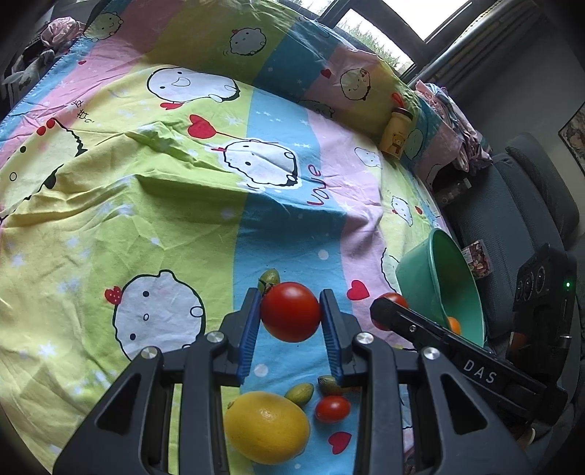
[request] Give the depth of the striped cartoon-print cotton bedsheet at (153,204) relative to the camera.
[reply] Approx. 149 mm.
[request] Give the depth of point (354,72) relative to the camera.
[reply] Approx. 398 mm.
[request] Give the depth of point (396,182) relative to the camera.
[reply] Approx. 452 mm.
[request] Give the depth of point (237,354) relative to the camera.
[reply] Approx. 71 mm.
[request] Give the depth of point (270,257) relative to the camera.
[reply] Approx. 203 mm.
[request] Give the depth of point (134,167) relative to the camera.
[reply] Approx. 156 mm.
